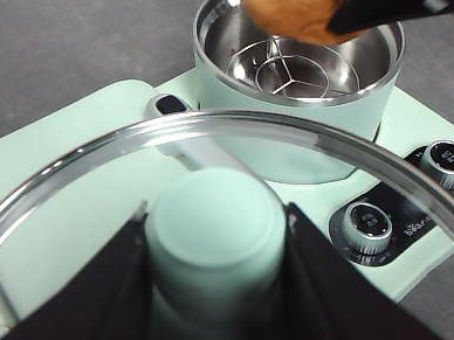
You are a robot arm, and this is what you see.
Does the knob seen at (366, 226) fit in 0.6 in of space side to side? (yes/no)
no
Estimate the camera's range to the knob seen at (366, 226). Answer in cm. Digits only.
35.2
